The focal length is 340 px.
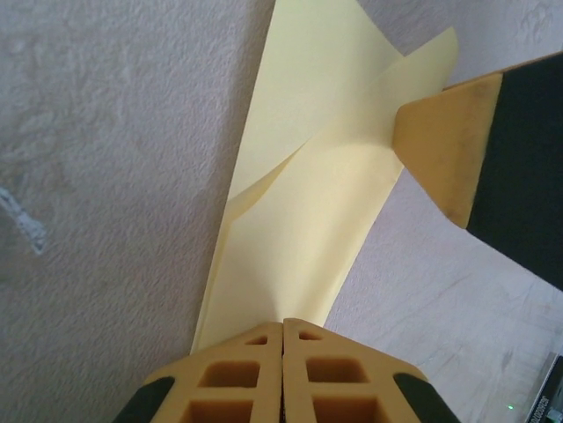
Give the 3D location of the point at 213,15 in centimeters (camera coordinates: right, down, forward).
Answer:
(-1.3, -4.0, 7.0)

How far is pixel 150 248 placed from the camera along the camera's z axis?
6.9cm

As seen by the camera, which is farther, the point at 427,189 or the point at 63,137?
the point at 427,189

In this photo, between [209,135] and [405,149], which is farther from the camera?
[405,149]

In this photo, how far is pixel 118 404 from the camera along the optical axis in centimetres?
7.0

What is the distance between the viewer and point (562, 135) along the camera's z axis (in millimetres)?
65

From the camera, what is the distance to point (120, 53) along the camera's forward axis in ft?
0.197

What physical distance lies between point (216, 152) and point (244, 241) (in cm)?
2.2

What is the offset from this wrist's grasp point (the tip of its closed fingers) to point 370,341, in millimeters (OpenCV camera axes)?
(34, 15, 34)

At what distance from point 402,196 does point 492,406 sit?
221mm

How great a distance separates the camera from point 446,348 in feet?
0.578

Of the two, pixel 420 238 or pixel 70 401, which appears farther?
pixel 420 238

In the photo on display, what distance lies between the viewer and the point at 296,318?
0.297ft

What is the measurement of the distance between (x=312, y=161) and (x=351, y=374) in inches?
2.04

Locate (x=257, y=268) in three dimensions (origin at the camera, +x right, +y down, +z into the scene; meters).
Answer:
(-0.005, 0.015, 0.086)

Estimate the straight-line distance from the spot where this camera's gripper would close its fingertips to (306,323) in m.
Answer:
0.011

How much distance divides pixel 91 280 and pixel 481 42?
0.175 m

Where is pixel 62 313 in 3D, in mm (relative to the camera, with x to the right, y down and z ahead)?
(-38, 18, 60)

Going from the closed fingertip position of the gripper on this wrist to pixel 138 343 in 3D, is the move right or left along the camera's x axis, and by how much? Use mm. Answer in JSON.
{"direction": "left", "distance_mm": 30}

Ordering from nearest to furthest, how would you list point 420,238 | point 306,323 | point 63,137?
point 63,137, point 306,323, point 420,238

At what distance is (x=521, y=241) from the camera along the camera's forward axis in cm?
7.5

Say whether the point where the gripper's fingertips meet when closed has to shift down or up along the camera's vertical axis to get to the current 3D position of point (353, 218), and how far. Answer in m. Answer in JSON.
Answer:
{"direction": "up", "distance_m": 0.031}

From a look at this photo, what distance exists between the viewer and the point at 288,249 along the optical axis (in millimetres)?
91

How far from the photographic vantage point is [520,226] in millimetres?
74

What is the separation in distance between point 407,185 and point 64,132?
110mm

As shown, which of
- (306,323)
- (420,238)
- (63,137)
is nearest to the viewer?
(63,137)

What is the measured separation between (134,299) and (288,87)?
0.059 meters
